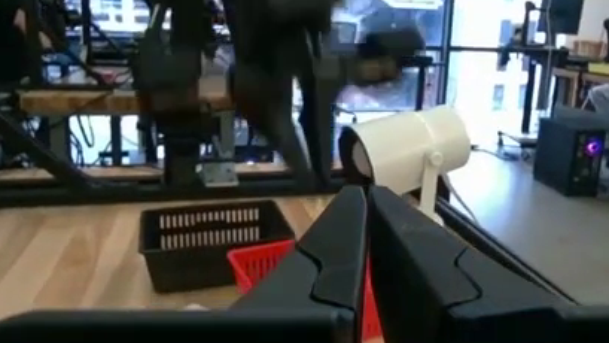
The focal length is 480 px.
depth at point (142,252): 19 inches.
camera depth of point (267,42): 11 inches.
d(point (267,42), point (310,117)): 2 inches.
nearest pick (point (496,69), point (81,190)): Point (81,190).
point (501,188) camera distance: 131 inches.
sensor-to-point (60,188) distance: 29 inches.
depth to point (310,117): 12 inches.
range point (501,188) to point (496,69): 72 inches.
